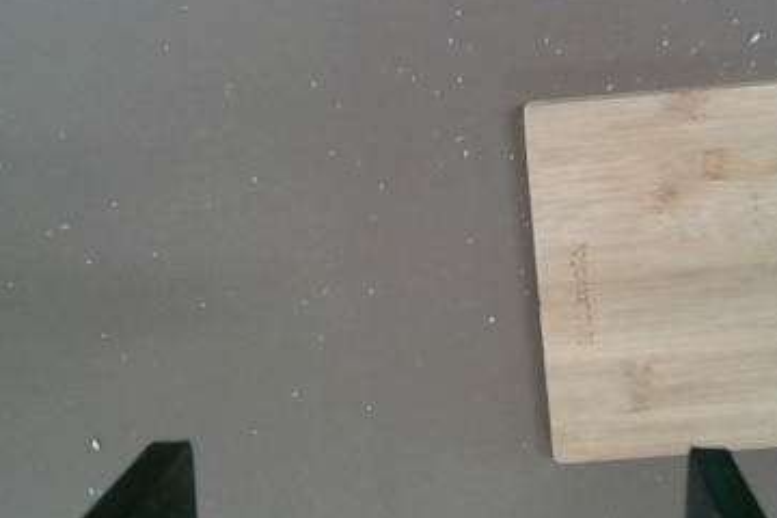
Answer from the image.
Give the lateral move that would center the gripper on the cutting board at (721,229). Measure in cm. The left-right offset of the cutting board at (721,229) with respect to the end effector is 14.6 cm to the right.
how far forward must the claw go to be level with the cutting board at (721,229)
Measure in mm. In the gripper's forward direction, the gap from the tips to the cutting board at (721,229) measures 339 mm.
